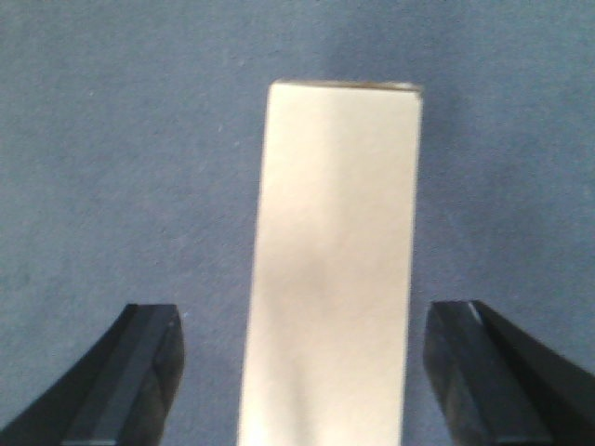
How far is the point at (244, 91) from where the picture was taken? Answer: 32.3 cm.
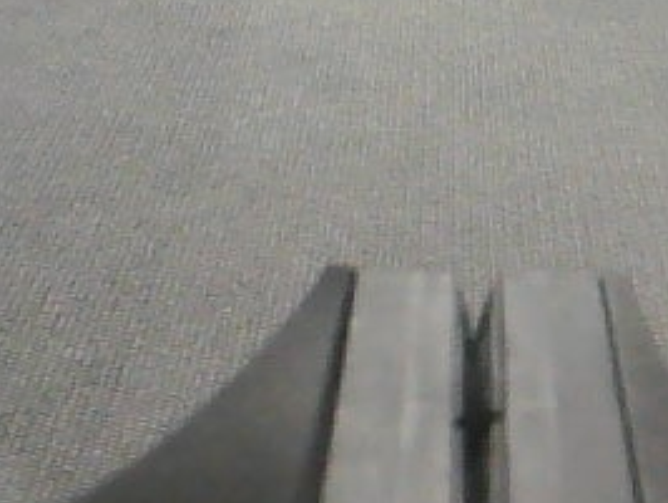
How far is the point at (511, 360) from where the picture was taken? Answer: 9.9 cm.
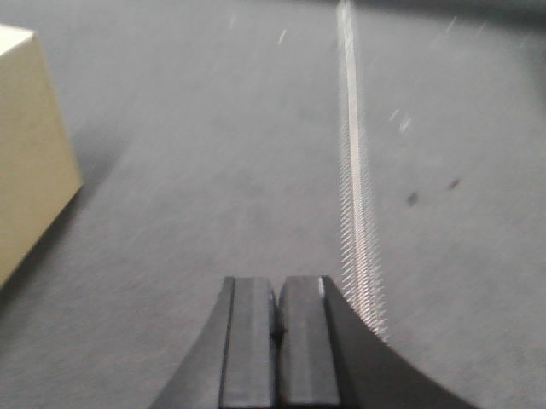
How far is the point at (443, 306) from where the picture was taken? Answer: 35.1 cm.
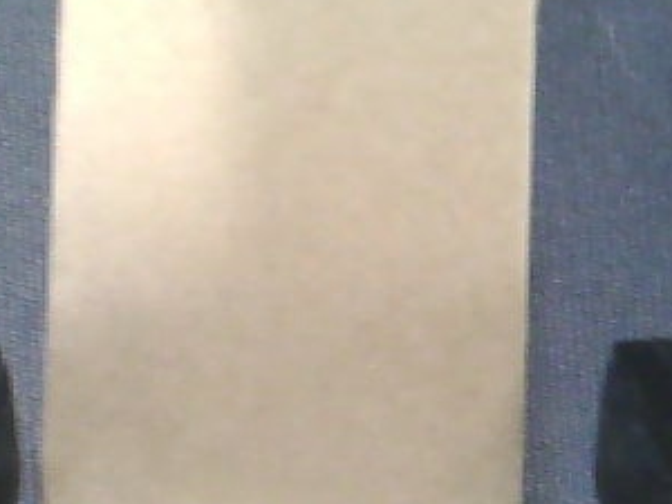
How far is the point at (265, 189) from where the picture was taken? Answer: 12.7 cm.
